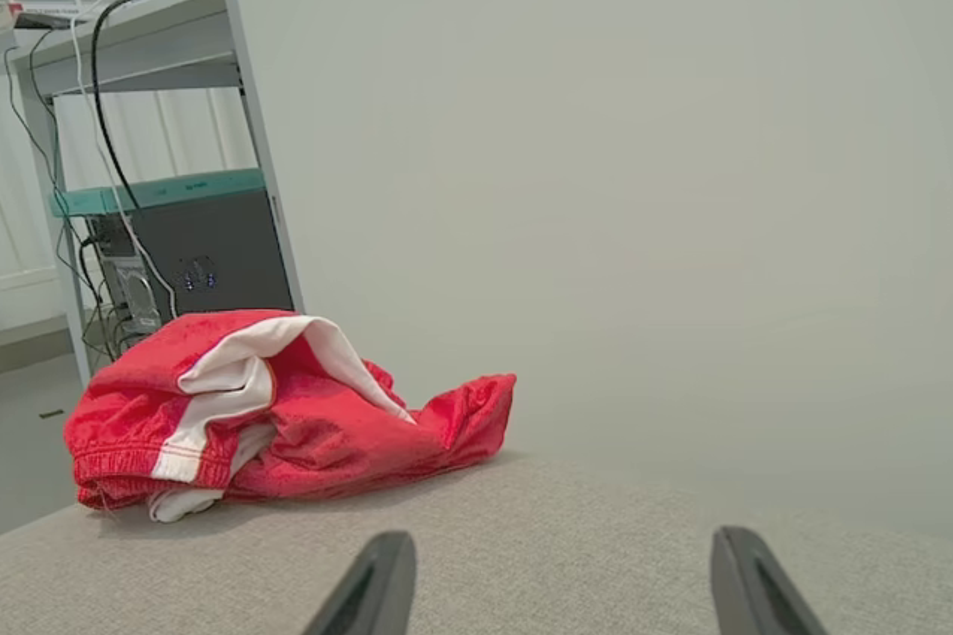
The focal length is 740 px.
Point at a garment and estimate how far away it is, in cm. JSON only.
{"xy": [236, 410], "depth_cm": 39.9}
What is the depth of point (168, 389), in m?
0.403
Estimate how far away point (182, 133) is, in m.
1.650
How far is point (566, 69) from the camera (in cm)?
66.2
